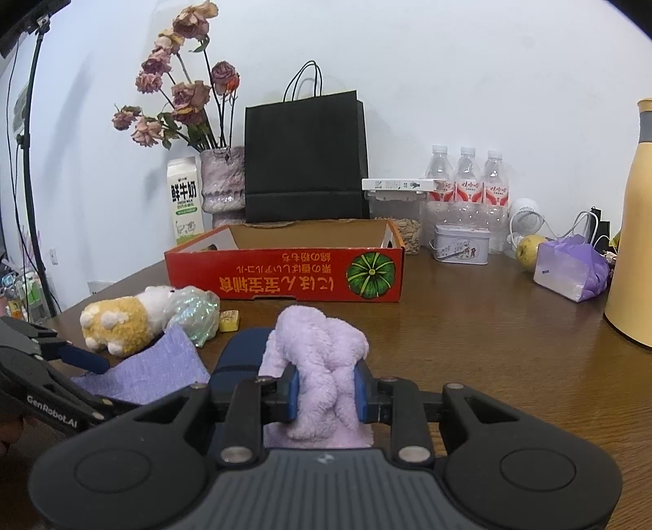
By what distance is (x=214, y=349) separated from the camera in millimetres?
285

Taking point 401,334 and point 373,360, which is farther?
point 401,334

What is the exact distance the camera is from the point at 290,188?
1.914 ft

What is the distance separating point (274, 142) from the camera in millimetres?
558

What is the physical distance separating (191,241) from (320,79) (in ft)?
1.447

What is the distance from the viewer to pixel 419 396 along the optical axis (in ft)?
0.277

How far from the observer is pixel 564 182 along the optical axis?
0.503 m

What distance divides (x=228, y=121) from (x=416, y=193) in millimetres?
519

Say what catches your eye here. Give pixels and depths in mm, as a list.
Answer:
- tin [461,245]: 507 mm
- pear [527,246]: 439 mm
- black paper bag [303,158]: 553 mm
- fluffy purple scrunchie [321,346]: 130 mm
- purple tissue pack [568,272]: 347 mm

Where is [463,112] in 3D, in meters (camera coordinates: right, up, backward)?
(0.298, 0.394, -0.523)

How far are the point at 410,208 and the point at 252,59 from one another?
56.0 cm

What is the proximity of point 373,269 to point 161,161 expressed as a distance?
781mm

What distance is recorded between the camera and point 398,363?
25.5 cm

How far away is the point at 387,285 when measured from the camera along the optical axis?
0.362m

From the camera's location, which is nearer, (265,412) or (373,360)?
(265,412)

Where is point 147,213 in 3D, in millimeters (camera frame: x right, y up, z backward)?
(-586, 265, -843)

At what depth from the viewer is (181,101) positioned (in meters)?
0.466

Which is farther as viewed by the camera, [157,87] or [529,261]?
[157,87]
